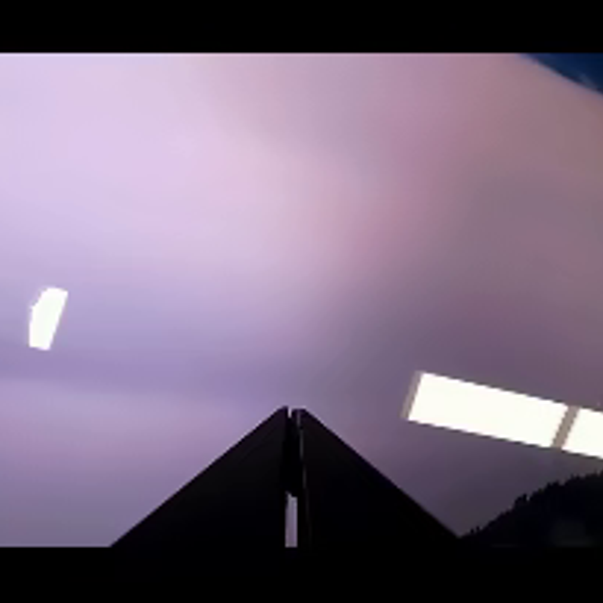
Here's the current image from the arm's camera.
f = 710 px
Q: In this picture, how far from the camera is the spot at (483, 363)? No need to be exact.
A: In camera coordinates, the spot at (483, 363) has a depth of 19 in.
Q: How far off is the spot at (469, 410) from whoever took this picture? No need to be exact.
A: The spot at (469, 410) appears at a camera distance of 19 in.
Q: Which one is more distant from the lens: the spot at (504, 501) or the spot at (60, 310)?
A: Of the two, the spot at (504, 501) and the spot at (60, 310), the farther is the spot at (504, 501).
